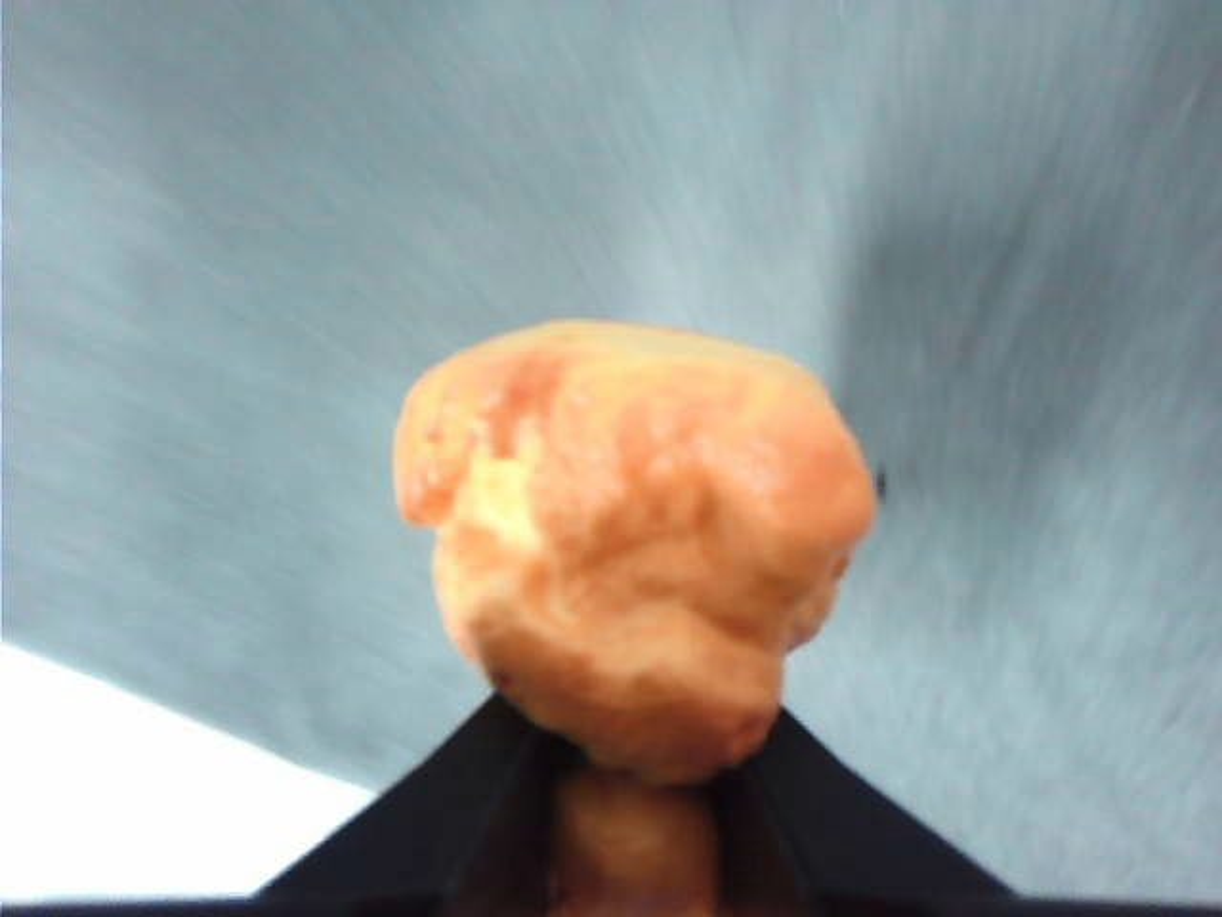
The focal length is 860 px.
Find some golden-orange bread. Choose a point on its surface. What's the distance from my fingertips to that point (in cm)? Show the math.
Where the fingertips would meet: at (633, 662), depth: about 12.3 cm
Golden-orange bread: at (646, 497), depth: about 8.0 cm
Forward = object depth - fingertip depth = 8.0 - 12.3 = -4.3 cm
Right of the fingertips: about 0.1 cm
Down from the fingertips: about -2.6 cm
Distance = sqrt(forward^2 + right^2 + down^2) = sqrt((-4.3)^2 + 0.1^2 + (-2.6)^2) = 5.0 cm
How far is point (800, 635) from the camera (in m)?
0.09
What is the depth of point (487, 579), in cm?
8.3
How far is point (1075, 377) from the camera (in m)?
0.20
